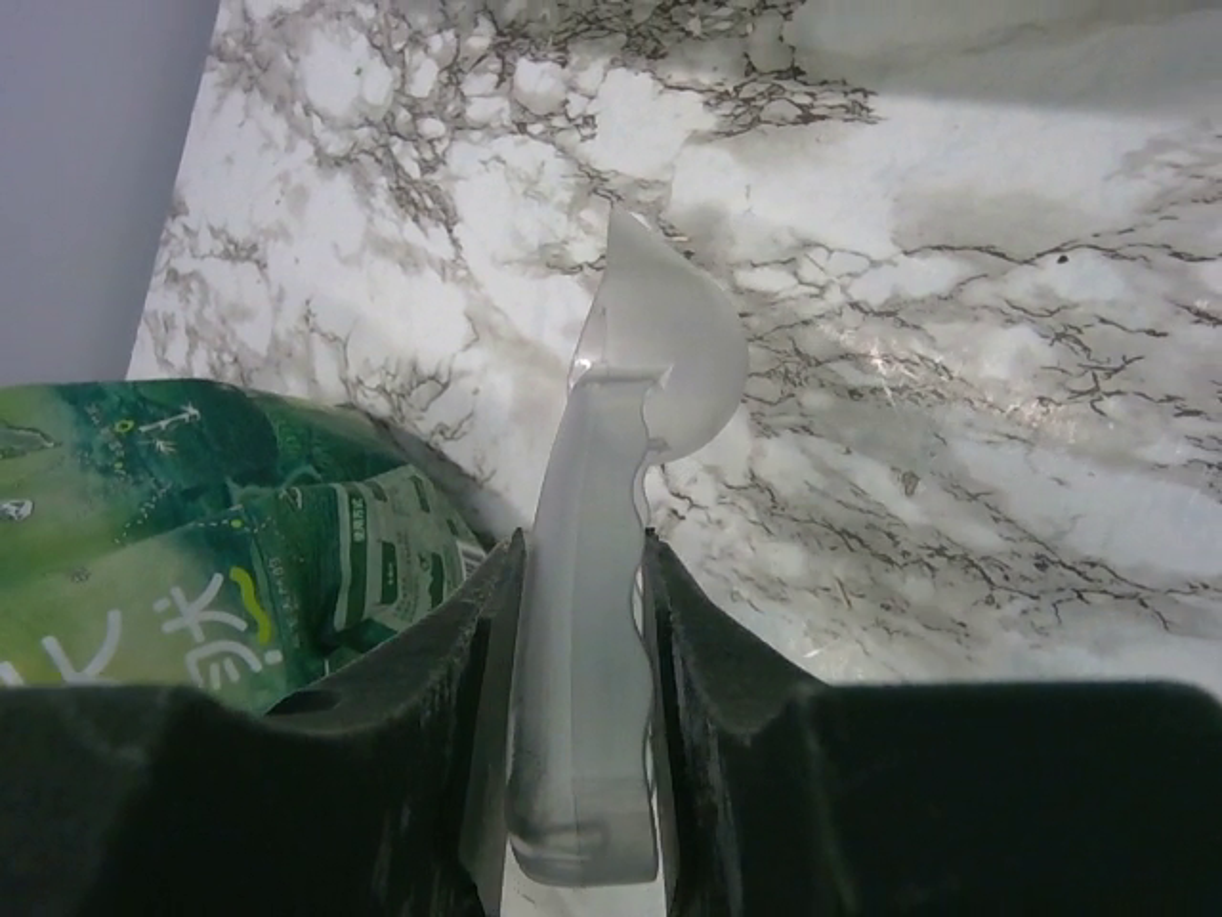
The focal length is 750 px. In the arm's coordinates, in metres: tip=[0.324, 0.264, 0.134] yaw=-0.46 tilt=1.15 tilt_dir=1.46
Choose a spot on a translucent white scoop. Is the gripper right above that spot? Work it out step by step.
Translucent white scoop: pixel (659, 362)
Spot straight below the gripper: (585, 561)
Offset right in the image ~ 0.008 m
Offset up in the image ~ 0.043 m
Image right, in the arm's axes = (cos(yaw), sin(yaw)) = (cos(-0.46), sin(-0.46)) = (0.896, -0.444)
Image up, in the arm's axes = (-sin(yaw), cos(yaw)) = (0.444, 0.896)
Move = offset right * image right + offset up * image up = 0.008 * (0.896, -0.444) + 0.043 * (0.444, 0.896) = (0.026, 0.035) m
New position = tip + move = (0.324, 0.264) + (0.026, 0.035) = (0.350, 0.299) m
Distance to move = sqrt(0.026**2 + 0.035**2) = 0.044 m
Lined up (within 0.02 m)? 0.044 >= 0.02, so no
